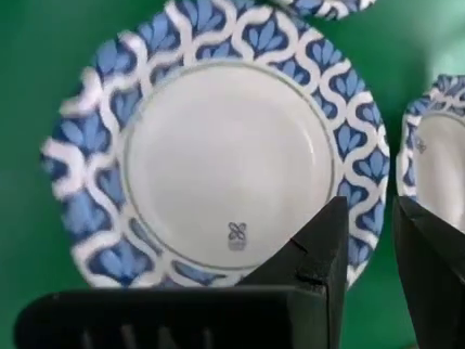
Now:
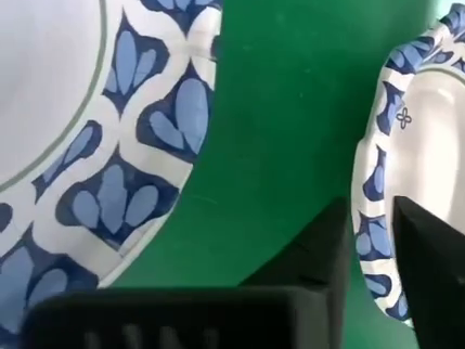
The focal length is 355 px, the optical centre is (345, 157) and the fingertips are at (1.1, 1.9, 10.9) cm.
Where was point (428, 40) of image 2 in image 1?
[427, 97]
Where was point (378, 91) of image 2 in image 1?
[404, 127]
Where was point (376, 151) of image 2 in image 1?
[407, 158]
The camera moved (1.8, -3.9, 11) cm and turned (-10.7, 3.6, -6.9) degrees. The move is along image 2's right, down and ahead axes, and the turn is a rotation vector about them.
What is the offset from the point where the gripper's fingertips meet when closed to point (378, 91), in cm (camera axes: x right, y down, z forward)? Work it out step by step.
In image 1: (404, 127)
Lens distortion: small
Corrected for the turn = (404, 127) rotated by (10.7, -3.6, 6.9) degrees = (390, 65)
Shift in y = 65 - 91 = -26 px
Pixels from centre = 65 - 157 = -92 px
Depth = (focal length * move down - pixels from centre * move ahead) / shift = (355 * (-3.9) - (-92) * 11) / (-26) = (-1384.5 - (-1012)) / (-26) = -372.5 / (-26) = 14.3 cm
Right of the camera = (x - centre x) * depth / focal length = (378 - 345) * 14.3 / 355 = 1.3 cm
Down from the camera = (y - centre y) * depth / focal length = (91 - 157) * 14.3 / 355 = -2.7 cm
Offset = (right, down, depth) - fingertips = (1.3, -2.7, 14.3) - (1.1, 1.9, 10.9) = (0.2, -4.6, 3.4) cm
Between the fingers? no
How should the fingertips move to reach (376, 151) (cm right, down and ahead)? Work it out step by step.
In image 1: (407, 158)
Lens distortion: small
Corrected for the turn = (407, 158) rotated by (10.7, -3.6, 6.9) degrees = (388, 98)
Shift in y = 98 - 151 = -53 px
Pixels from centre = 98 - 157 = -59 px
Depth = (focal length * move down - pixels from centre * move ahead) / shift = (355 * (-3.9) - (-59) * 11) / (-53) = (-1384.5 - (-649)) / (-53) = -735.5 / (-53) = 13.9 cm
Right of the camera = (x - centre x) * depth / focal length = (376 - 345) * 13.9 / 355 = 1.2 cm
Down from the camera = (y - centre y) * depth / focal length = (151 - 157) * 13.9 / 355 = -0.2 cm
Offset = (right, down, depth) - fingertips = (1.2, -0.2, 13.9) - (1.1, 1.9, 10.9) = (0.1, -2.1, 3.0) cm
Between the fingers? no
